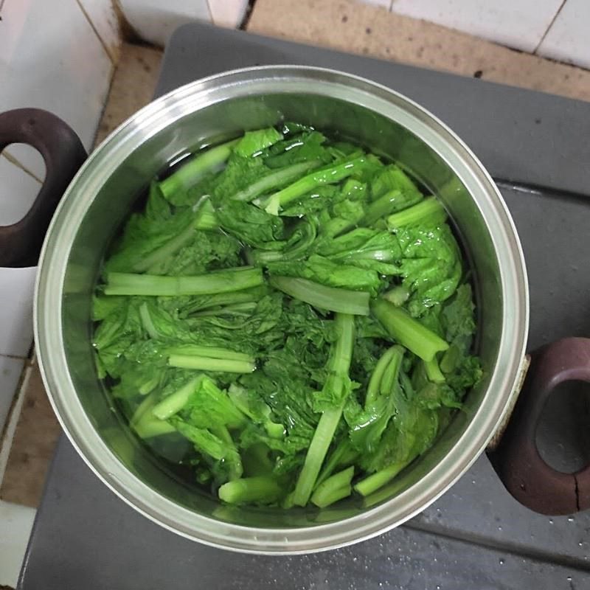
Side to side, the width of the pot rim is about 219 mm.
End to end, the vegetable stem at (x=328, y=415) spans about 91 mm.
